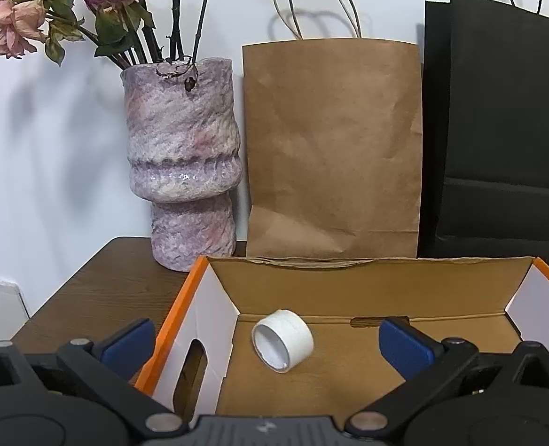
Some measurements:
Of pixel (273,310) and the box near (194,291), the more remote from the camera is pixel (273,310).
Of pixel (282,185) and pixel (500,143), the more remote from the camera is pixel (282,185).
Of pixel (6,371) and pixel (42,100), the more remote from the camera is pixel (42,100).
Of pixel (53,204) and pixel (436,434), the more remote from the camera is pixel (53,204).
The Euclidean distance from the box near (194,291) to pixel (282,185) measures 19.4cm.
